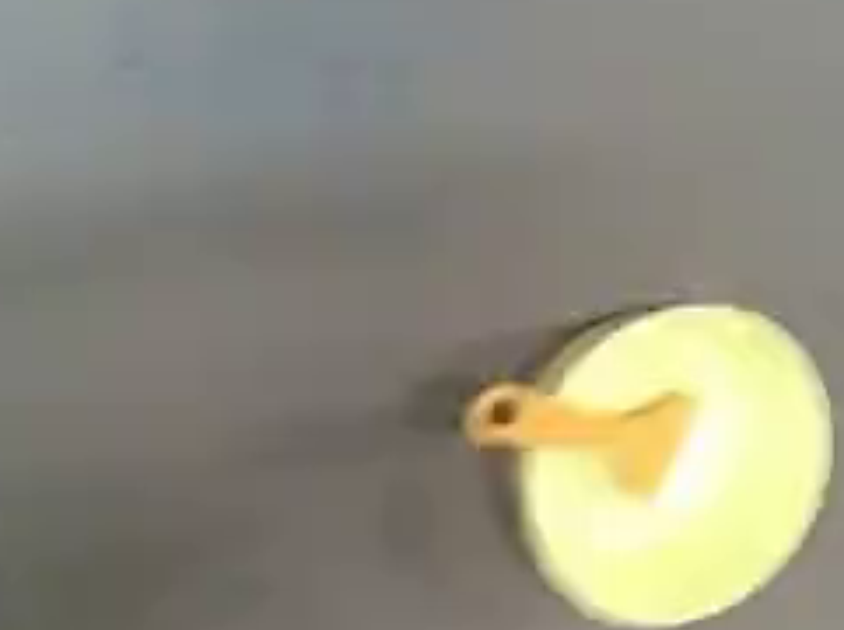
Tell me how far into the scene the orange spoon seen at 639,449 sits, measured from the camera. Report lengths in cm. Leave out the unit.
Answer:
50.5
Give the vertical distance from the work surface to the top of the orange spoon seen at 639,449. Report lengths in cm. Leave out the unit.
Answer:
5.0
